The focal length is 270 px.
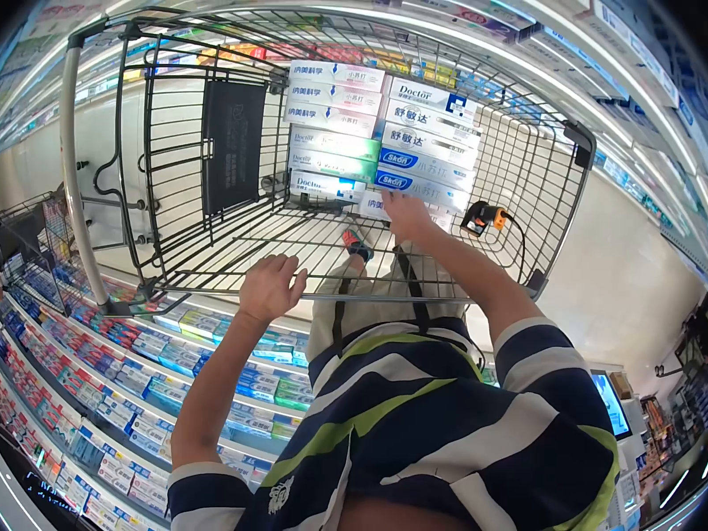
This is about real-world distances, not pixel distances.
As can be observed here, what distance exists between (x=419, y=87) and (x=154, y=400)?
1.70m

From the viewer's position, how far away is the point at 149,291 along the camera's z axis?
0.38 m

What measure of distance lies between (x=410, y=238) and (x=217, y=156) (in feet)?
1.31

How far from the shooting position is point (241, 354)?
35.5 centimetres

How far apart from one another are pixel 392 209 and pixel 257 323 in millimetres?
346

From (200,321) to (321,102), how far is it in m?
1.49

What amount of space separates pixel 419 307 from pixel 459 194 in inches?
12.58

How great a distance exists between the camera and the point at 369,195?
58.2 centimetres

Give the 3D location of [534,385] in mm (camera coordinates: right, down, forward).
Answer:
(157, 99, 178)

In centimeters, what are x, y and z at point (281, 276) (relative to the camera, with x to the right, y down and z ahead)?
(-11.0, 1.7, 40.0)

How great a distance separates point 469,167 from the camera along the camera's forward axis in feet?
1.95

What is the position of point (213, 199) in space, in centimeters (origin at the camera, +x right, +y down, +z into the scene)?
(-27.0, -13.3, 46.6)

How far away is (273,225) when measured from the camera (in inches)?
25.75

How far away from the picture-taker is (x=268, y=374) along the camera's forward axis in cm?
133.2

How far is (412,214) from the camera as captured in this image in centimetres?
51.1

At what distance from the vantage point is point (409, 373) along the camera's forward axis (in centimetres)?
32.8

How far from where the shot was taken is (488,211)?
617 millimetres
